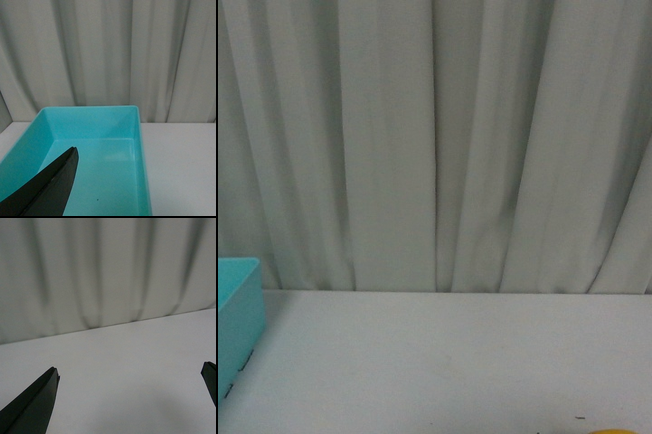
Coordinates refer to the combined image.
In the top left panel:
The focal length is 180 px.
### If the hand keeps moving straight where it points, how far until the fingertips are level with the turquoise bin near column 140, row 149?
0.165 m

